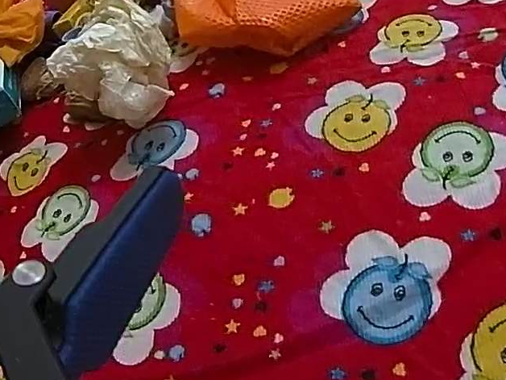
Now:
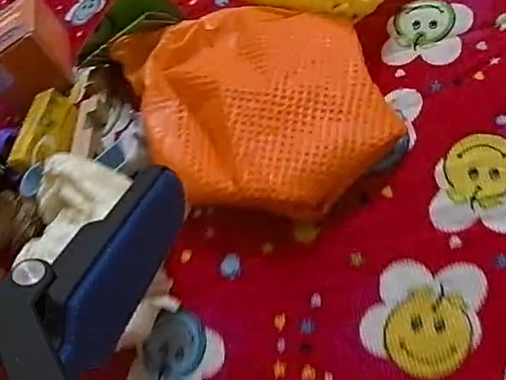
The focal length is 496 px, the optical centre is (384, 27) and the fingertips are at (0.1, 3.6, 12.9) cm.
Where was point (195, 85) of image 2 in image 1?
out of view
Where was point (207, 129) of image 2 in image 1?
out of view
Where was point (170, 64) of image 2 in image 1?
out of view
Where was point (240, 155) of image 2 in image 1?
[241, 4]
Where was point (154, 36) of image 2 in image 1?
out of view
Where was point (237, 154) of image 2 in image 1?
[239, 5]
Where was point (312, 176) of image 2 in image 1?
[292, 18]
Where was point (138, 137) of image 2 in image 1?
[166, 8]
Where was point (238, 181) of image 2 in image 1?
[237, 20]
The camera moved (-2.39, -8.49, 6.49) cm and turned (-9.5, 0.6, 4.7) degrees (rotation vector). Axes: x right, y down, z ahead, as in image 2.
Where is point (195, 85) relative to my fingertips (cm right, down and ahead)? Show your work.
In image 1: out of view, so can't triangulate
Estimated depth ≈ 17.4 cm
Right of the camera ≈ -7.0 cm
Down from the camera ≈ 2.2 cm
From the fingertips = (right, down, depth) − fingertips = (-7.0, 2.2, 17.4) − (0.1, 3.6, 12.9) = (-7.1, -1.4, 4.5) cm
Would the fingertips close on that exact spot? no
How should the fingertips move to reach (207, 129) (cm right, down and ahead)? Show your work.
In image 1: out of view, so can't triangulate
Estimated depth ≈ 16.8 cm
Right of the camera ≈ -6.4 cm
Down from the camera ≈ 3.7 cm
From the fingertips = (right, down, depth) − fingertips = (-6.4, 3.7, 16.8) − (0.1, 3.6, 12.9) = (-6.5, 0.1, 3.9) cm
Would the fingertips close on that exact spot? no
